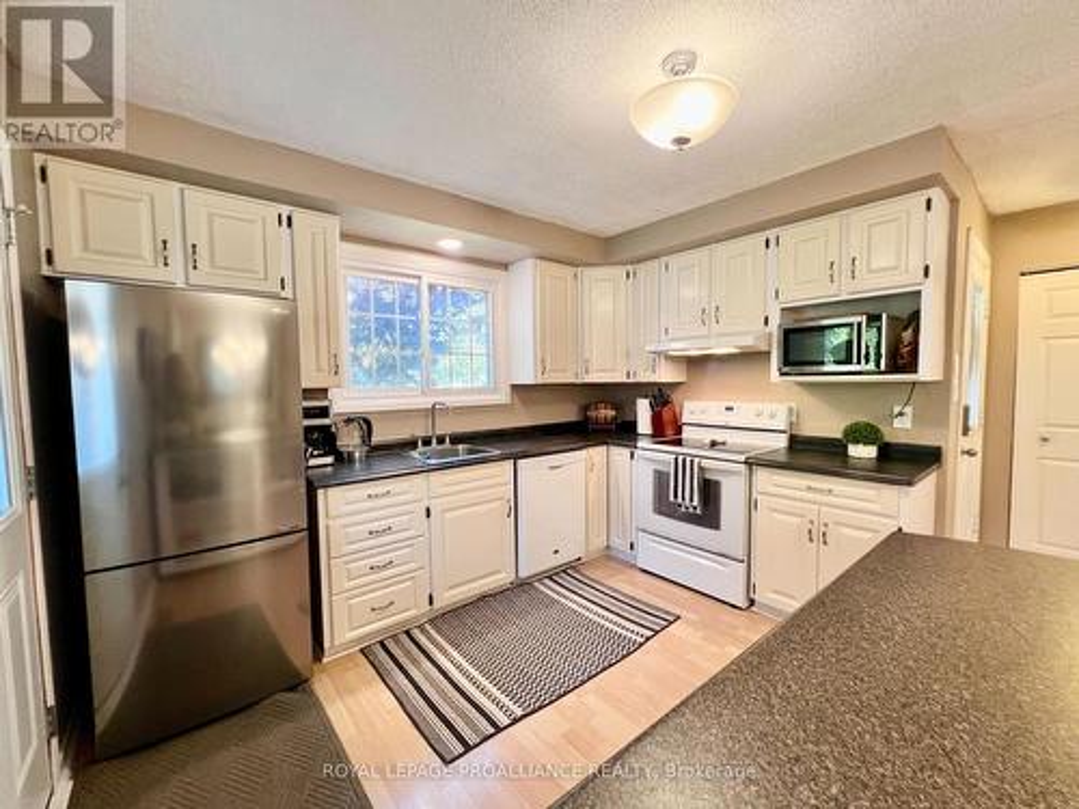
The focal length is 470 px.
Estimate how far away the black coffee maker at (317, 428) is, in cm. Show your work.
Opposite edges: (314, 398), (322, 467)
True size ≈ 37.7 cm
Apparent size = √((322 - 314)² + (467 - 398)²) = 69 px
Distance = focal length · true size / apparent size = 470 · 37.7 / 69 = 256.8 cm
